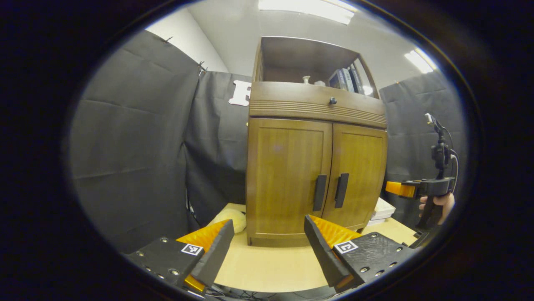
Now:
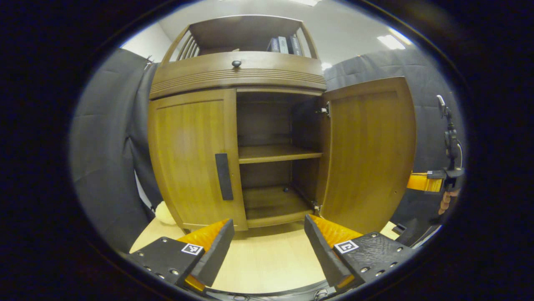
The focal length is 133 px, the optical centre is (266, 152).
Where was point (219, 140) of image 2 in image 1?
[318, 164]
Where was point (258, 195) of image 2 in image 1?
hidden
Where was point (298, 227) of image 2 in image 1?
hidden
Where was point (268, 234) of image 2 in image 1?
hidden
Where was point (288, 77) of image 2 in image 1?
[362, 118]
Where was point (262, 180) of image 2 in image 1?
hidden
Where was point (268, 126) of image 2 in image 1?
hidden
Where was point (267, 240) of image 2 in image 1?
hidden
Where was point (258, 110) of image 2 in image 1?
hidden
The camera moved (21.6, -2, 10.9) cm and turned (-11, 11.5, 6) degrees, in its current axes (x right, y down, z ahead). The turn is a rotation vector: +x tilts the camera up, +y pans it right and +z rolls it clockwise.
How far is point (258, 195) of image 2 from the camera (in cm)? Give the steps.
Same point in image 1: hidden, so can't triangulate
Estimated depth ≈ 72.5 cm
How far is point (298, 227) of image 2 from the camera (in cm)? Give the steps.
Same point in image 1: hidden, so can't triangulate
Estimated depth ≈ 55.4 cm
